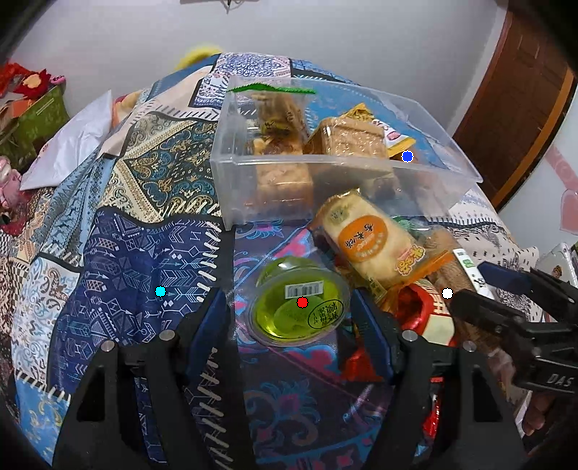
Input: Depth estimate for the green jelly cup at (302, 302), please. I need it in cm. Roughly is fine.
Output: Approx. 11 cm.
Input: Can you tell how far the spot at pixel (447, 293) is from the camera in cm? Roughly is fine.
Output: Approx. 11 cm.
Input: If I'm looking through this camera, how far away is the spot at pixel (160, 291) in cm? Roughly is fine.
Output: Approx. 14 cm.
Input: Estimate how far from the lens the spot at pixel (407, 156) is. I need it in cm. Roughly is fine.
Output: Approx. 20 cm.
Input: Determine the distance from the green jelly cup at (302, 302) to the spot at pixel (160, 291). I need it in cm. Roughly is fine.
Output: Approx. 10 cm.
